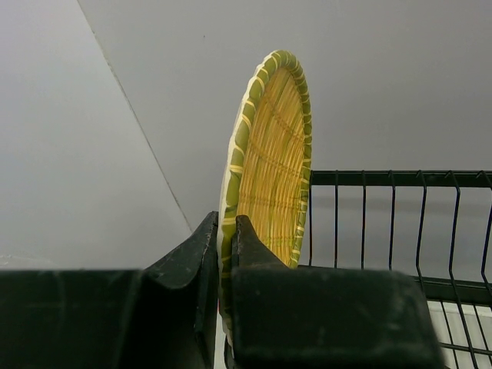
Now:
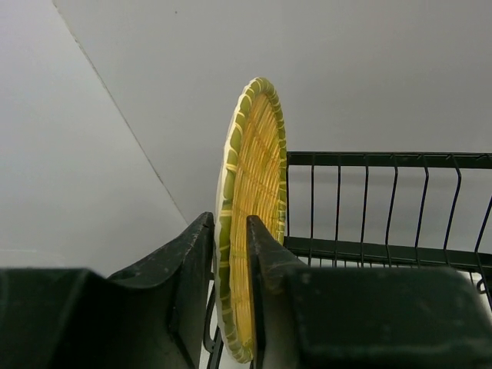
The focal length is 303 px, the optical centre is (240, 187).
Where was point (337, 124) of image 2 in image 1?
[361, 146]
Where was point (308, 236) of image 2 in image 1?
[332, 266]
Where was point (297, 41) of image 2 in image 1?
[320, 65]
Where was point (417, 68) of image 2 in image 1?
[440, 89]
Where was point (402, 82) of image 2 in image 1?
[425, 103]
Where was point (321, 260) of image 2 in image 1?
hidden
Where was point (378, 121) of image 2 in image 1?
[403, 143]
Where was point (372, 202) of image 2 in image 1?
[400, 231]
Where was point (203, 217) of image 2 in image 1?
on the gripper
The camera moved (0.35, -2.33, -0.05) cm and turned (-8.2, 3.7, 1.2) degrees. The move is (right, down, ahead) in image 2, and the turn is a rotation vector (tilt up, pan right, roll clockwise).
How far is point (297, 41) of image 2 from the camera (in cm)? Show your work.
Match in image 1: (320, 65)
Lens distortion: small
Without the rotation = (320, 65) rotated by (8.2, -3.7, -1.2) degrees = (301, 12)
Shift in y = 12 - 41 = -29 px
Pixels from centre = 12 - 187 = -175 px
Depth = (focal length × move down - pixels from centre × move ahead) / shift = (303 × (-2.33) - (-175) × (-0.05)) / (-29) = (-705.99 - 8.75) / (-29) = -714.74 / (-29) = 24.6 cm
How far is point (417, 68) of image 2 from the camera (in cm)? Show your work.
Match in image 1: (440, 89)
Lens distortion: small
Without the rotation = (440, 89) rotated by (8.2, -3.7, -1.2) degrees = (421, 39)
Shift in y = 39 - 68 = -29 px
Pixels from centre = 39 - 187 = -148 px
Depth = (focal length × move down - pixels from centre × move ahead) / shift = (303 × (-2.33) - (-148) × (-0.05)) / (-29) = (-705.99 - 7.4) / (-29) = -713.39 / (-29) = 24.6 cm
